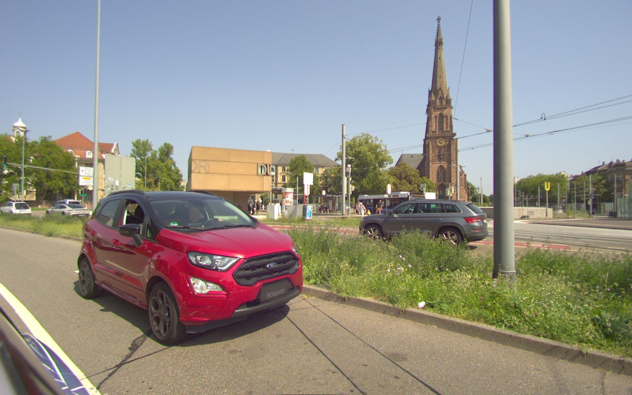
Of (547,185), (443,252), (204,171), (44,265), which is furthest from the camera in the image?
(547,185)

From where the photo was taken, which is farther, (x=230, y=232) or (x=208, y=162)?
(x=208, y=162)

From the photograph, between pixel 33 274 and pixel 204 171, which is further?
pixel 204 171

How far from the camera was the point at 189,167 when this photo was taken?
4041 cm

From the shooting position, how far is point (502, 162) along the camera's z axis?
518 cm

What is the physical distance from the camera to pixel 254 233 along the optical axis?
4063 millimetres

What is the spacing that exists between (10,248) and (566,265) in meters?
15.1

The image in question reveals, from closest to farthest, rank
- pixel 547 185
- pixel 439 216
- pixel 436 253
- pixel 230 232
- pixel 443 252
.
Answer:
1. pixel 230 232
2. pixel 443 252
3. pixel 436 253
4. pixel 439 216
5. pixel 547 185

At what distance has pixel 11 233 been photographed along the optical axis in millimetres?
16405

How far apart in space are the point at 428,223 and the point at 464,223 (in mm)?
1178

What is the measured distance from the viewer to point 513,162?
5031mm

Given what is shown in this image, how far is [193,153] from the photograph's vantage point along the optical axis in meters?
36.2

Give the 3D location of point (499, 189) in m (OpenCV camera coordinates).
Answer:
(2.98, -0.10, 5.19)

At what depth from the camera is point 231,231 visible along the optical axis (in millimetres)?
3882

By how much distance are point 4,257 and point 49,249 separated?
1562mm

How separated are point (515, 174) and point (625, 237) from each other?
16.0m

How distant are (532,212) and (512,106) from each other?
138ft

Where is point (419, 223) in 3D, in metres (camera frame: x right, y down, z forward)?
(3.80, 0.91, 11.52)

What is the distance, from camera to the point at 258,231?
4.30m

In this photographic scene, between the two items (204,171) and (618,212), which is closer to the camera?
(204,171)

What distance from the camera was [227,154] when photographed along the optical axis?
37.7m

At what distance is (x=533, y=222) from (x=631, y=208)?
14.6m

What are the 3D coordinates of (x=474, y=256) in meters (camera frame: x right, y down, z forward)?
(3.26, 1.16, 6.54)
